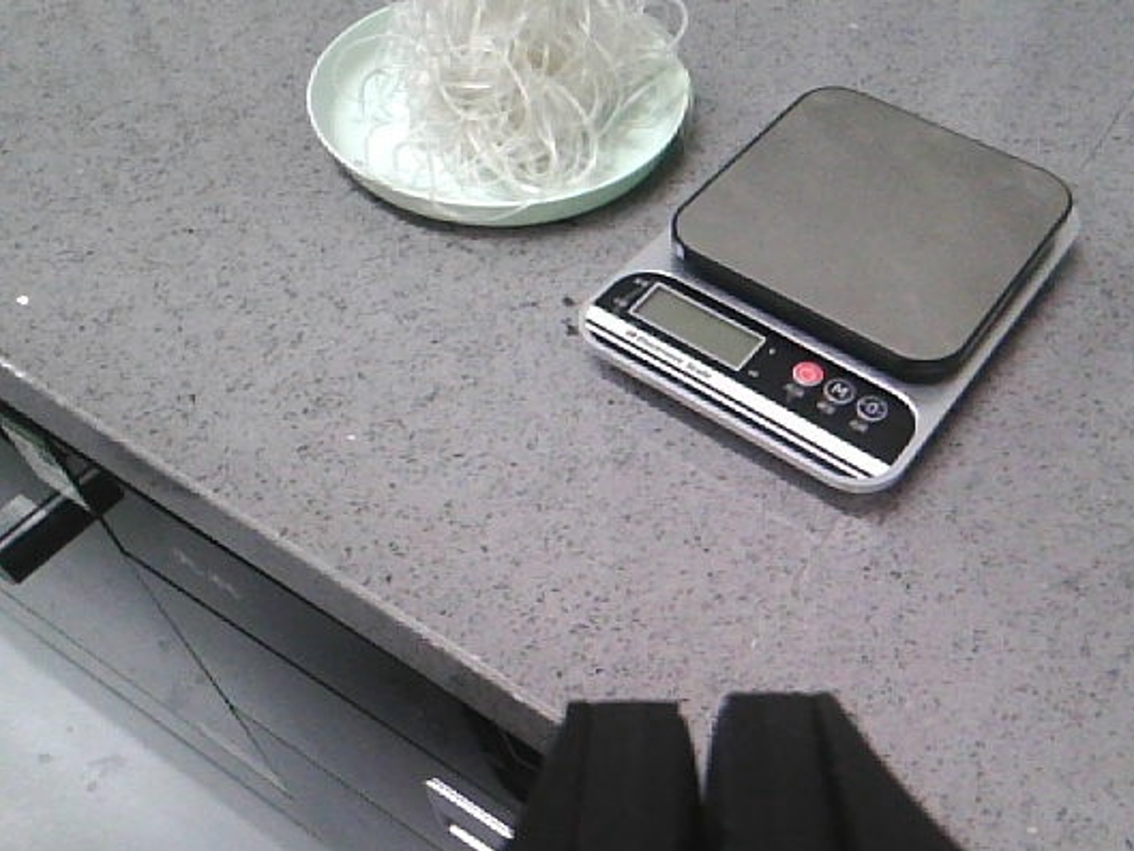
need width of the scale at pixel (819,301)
6 inches

